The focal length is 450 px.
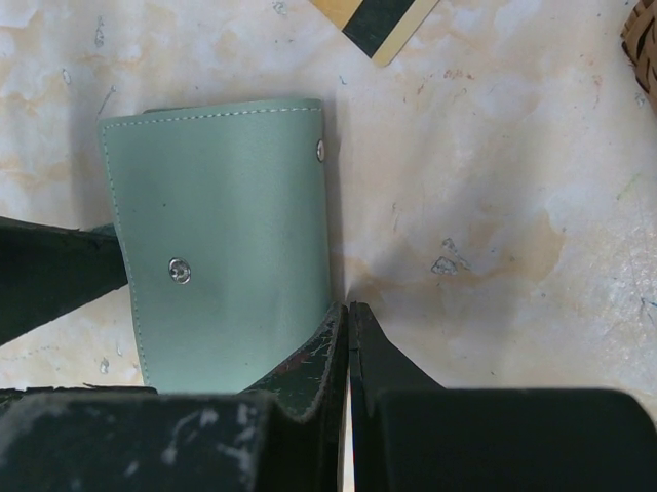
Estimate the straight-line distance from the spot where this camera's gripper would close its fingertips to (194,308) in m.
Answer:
0.054

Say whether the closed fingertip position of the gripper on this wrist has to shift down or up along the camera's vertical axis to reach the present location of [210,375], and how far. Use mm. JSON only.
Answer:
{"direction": "down", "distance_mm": 24}

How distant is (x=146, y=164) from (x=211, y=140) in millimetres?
27

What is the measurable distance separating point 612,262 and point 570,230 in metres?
0.014

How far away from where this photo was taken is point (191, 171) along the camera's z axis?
0.144 meters

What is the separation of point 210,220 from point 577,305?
11.4cm

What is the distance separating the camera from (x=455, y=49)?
0.122 m

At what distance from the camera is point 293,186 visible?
5.38 inches

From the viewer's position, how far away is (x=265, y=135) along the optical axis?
0.437 ft

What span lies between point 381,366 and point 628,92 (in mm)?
93

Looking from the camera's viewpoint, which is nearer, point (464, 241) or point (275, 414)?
point (275, 414)

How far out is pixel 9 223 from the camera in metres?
0.159

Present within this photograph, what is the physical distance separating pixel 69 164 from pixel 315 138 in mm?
122

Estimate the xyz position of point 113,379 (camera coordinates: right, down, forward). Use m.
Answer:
(-0.102, 0.064, 0.218)

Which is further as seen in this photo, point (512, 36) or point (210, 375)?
point (210, 375)

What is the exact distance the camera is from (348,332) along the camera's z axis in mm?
117

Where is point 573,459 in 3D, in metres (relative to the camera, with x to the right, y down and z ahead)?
(0.017, 0.015, 0.030)

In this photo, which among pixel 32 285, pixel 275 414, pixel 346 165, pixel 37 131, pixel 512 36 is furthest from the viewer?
pixel 37 131

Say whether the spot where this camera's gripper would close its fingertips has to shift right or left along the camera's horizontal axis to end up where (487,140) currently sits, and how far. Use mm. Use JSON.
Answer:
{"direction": "right", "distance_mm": 37}

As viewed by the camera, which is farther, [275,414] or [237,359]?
[237,359]

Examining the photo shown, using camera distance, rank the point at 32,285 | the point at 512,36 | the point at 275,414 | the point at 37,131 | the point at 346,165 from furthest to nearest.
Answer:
the point at 37,131 > the point at 32,285 > the point at 346,165 > the point at 512,36 > the point at 275,414

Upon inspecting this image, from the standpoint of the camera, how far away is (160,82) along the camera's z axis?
168mm

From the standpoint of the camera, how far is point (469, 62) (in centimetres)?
12.1

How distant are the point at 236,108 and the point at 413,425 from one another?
0.395 ft

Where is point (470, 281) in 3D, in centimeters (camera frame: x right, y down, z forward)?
(4.4, 1.1, 13.4)

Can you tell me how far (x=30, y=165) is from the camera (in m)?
0.208

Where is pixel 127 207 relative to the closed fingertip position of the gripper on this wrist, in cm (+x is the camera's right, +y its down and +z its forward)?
(-7.6, -3.4, 0.7)
